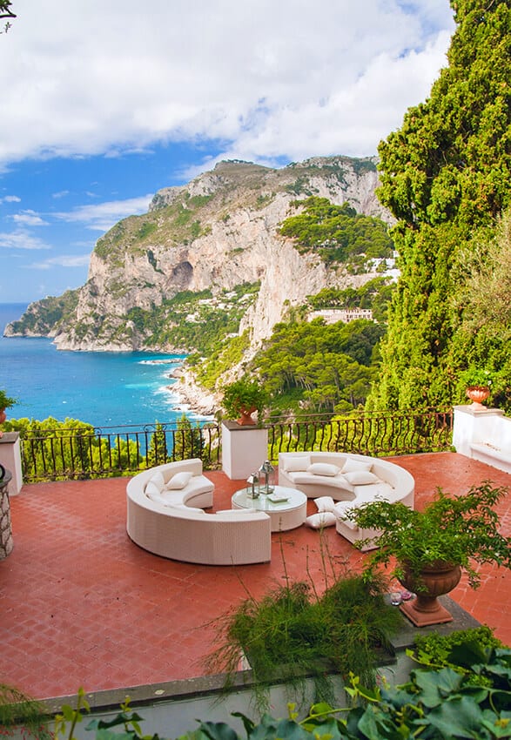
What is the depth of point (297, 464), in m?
6.895
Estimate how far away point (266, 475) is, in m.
6.000
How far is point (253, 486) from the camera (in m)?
5.953
